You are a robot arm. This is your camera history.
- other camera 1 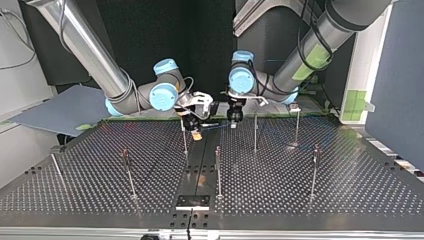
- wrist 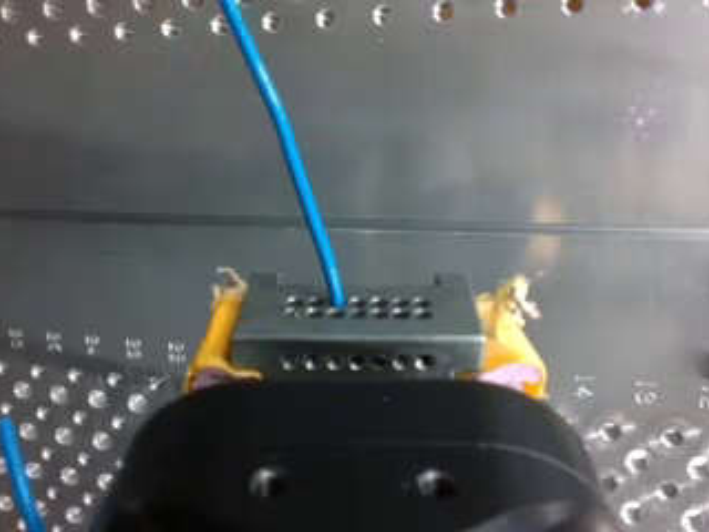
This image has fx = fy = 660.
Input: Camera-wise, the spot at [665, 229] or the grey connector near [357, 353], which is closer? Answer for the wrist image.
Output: the grey connector near [357, 353]
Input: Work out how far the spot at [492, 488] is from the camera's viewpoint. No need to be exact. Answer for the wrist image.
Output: 0.07 metres
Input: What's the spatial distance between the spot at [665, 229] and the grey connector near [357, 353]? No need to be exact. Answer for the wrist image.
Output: 0.14 metres
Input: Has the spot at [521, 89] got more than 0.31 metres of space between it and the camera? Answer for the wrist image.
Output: no
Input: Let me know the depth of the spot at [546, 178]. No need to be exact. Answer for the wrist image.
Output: 0.22 metres
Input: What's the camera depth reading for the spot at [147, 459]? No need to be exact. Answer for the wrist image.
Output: 0.08 metres
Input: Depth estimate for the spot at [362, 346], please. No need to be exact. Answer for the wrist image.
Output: 0.11 metres
